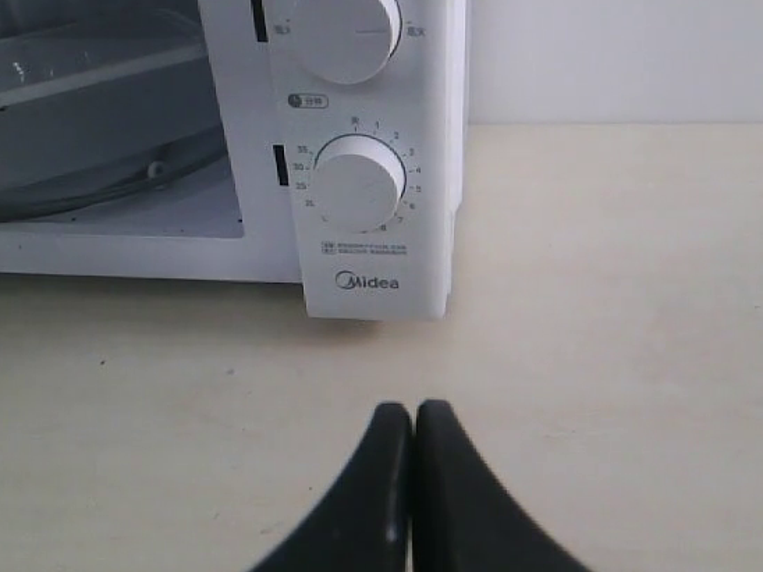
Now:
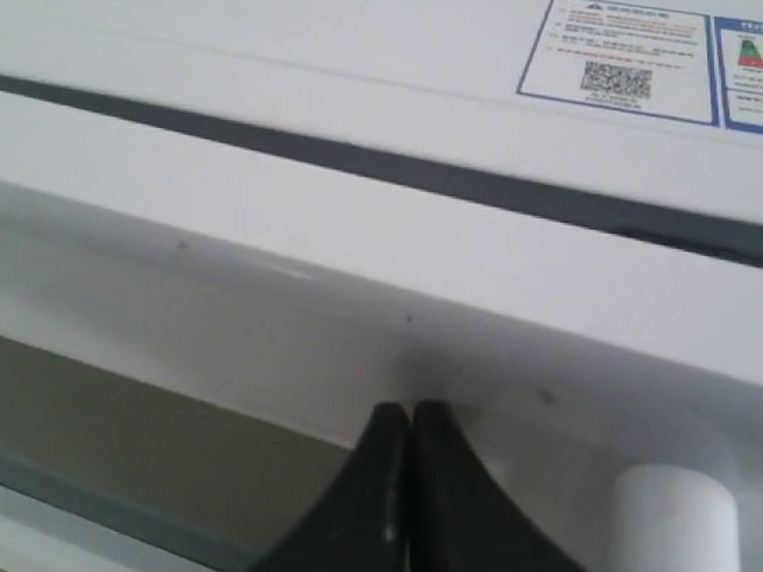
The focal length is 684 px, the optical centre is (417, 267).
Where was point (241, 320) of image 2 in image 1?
out of view
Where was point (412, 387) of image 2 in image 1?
out of view
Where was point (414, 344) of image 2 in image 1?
out of view
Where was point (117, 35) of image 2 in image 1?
out of view
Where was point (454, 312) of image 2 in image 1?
out of view
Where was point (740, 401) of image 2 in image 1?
out of view
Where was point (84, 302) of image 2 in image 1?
out of view
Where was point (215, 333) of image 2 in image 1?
out of view
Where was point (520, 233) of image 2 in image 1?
out of view
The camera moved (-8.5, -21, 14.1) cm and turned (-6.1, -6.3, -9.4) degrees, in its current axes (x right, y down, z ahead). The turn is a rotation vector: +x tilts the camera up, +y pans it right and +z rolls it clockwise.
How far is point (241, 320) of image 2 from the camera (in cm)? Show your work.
Same point in image 1: out of view, so can't triangulate
Estimated depth ≈ 12.2 cm
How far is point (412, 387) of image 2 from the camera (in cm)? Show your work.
Same point in image 1: out of view, so can't triangulate
Estimated depth ≈ 11.7 cm
